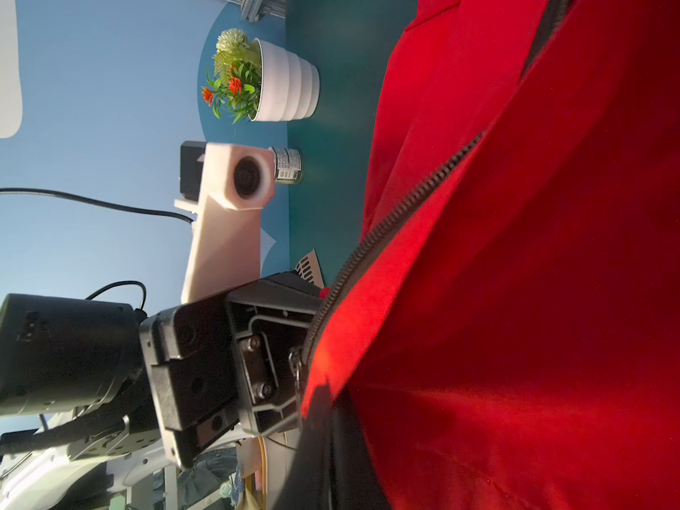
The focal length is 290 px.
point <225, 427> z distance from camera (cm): 13.6
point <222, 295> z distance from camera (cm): 13.7
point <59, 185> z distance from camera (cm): 52.6
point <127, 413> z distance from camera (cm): 19.4
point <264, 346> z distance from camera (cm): 13.9
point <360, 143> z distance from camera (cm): 42.7
